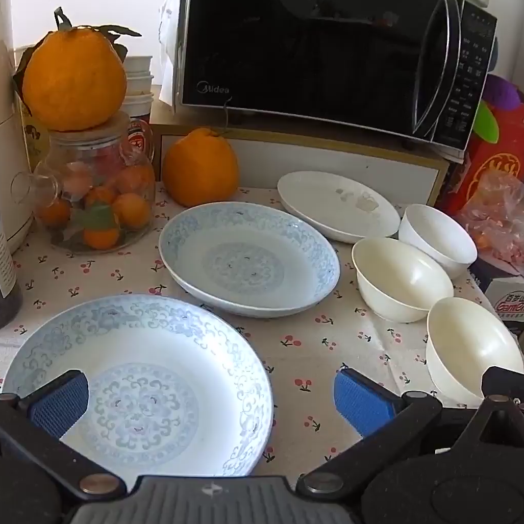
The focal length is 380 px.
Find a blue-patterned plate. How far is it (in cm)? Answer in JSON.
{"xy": [181, 401], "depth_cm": 25.1}
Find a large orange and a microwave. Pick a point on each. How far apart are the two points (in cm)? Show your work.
Large orange: at (201, 168), depth ≈ 41.6 cm
Microwave: at (325, 30), depth ≈ 37.1 cm
Offset in the image plane ≈ 23.3 cm
Depth offset = 41.6 - 37.1 = 4.5 cm
Total distance = √(offset in the image plane² + depth offset²) = √(23.3² + 4.5²) = 23.7 cm
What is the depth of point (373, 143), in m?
0.523
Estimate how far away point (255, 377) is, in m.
0.247
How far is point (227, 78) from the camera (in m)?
0.402
